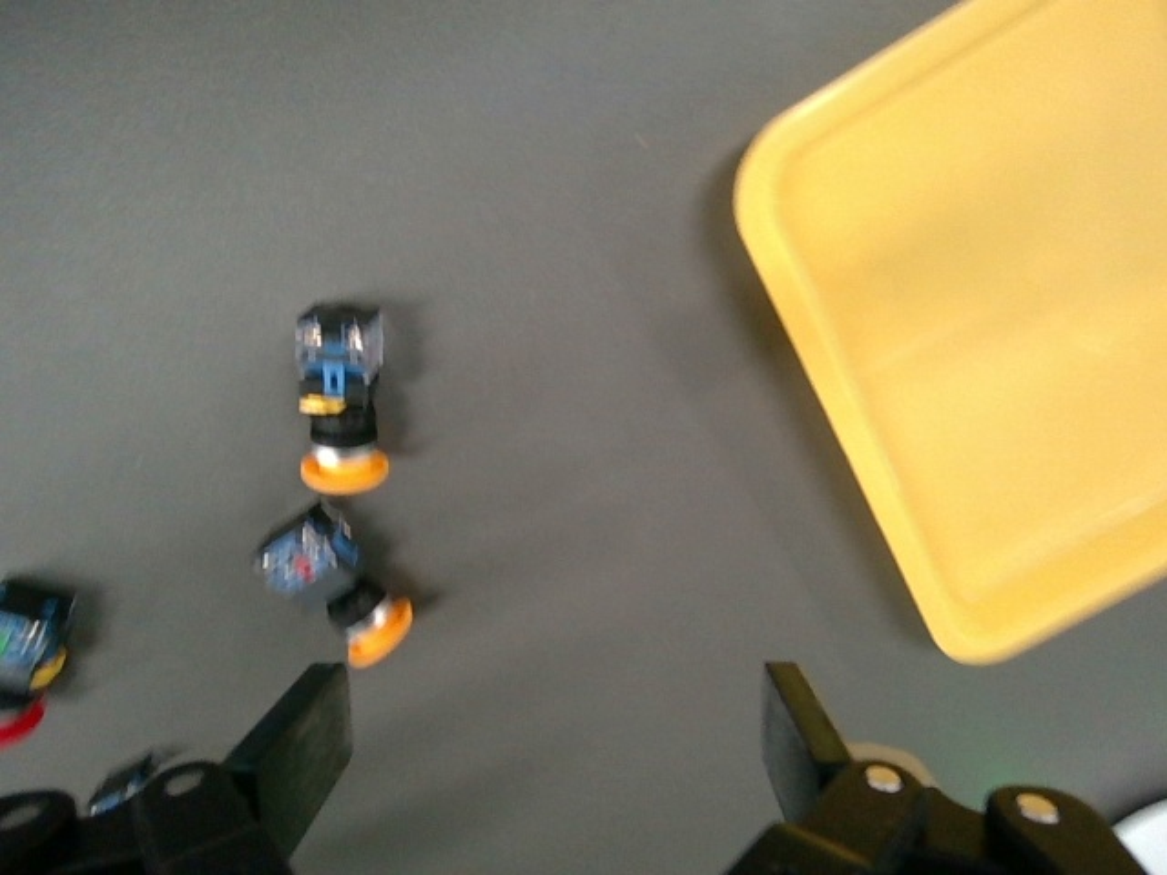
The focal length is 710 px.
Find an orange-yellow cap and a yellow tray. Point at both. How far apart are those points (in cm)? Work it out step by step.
Orange-yellow cap: pixel (354, 474), depth ≈ 31.6 cm
Yellow tray: pixel (954, 214), depth ≈ 32.9 cm
Offset in the image plane ≈ 30.2 cm
Depth offset = 32.9 − 31.6 = 1.3 cm
Total distance = √(offset in the image plane² + depth offset²) = √(30.2² + 1.3²) = 30.2 cm
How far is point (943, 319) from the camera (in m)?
0.349
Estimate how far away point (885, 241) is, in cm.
33.0
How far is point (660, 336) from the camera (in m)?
0.337
